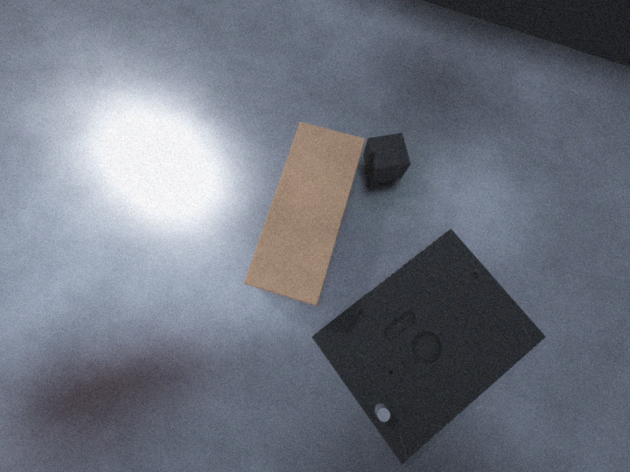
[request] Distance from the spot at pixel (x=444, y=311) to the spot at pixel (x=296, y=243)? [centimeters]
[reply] 15.8
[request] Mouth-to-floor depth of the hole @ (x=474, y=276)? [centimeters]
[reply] 0.3
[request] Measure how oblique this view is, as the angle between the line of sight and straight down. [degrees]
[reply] 13
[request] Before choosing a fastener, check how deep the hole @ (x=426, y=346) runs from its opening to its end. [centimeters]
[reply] 0.7
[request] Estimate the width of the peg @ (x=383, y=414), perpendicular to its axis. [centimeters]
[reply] 1.1
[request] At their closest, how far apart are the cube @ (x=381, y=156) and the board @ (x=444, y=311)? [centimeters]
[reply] 7.4
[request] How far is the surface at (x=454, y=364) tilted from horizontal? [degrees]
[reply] 0
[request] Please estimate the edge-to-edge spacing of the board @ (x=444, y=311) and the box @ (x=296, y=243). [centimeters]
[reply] 1.9
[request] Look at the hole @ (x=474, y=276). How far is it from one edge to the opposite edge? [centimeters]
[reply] 0.8
